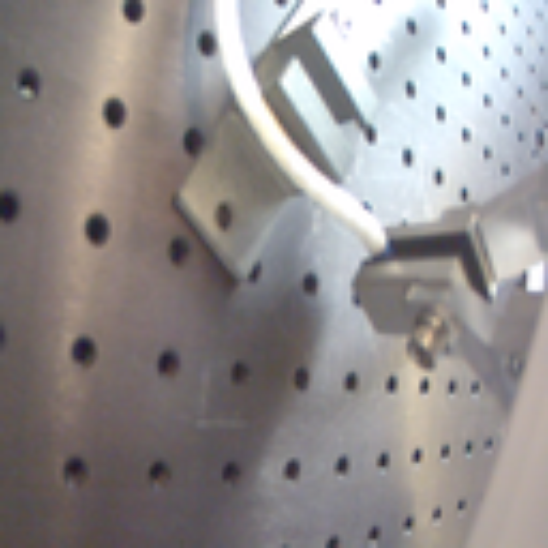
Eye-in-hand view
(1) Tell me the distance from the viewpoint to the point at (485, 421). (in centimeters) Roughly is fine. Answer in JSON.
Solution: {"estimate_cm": 23}
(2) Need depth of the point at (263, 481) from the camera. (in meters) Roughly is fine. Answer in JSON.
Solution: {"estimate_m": 0.14}
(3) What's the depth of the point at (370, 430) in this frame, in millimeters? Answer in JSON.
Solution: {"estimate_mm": 173}
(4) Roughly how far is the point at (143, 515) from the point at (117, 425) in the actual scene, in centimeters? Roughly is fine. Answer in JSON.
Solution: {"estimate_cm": 2}
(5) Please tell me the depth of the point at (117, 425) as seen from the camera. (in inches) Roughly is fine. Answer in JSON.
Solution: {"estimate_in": 5}
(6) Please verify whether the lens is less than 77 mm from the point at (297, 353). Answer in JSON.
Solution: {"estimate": false}
